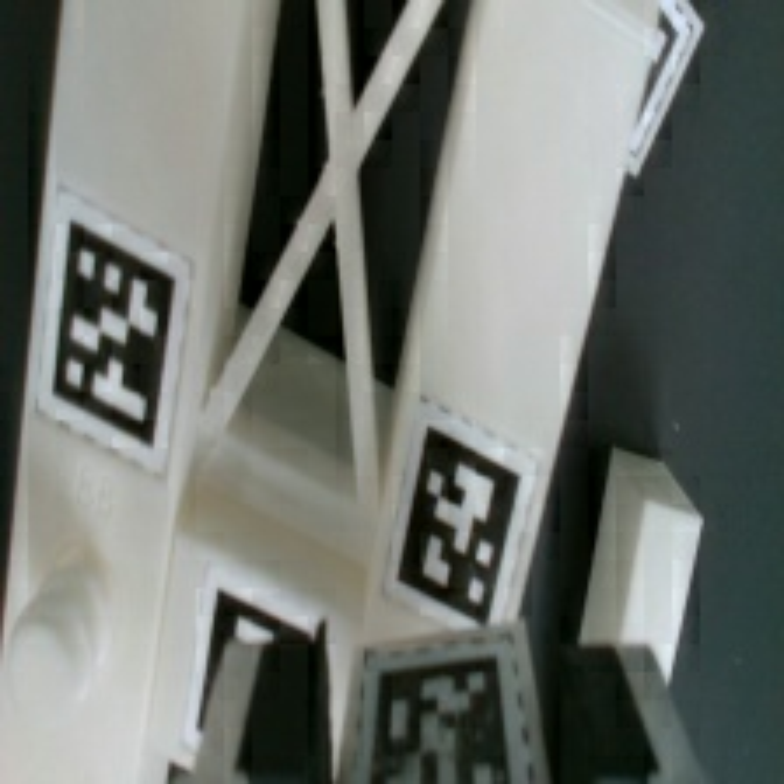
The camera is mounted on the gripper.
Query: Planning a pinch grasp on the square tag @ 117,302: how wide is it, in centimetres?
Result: 2.5
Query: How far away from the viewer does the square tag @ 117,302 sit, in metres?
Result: 0.105
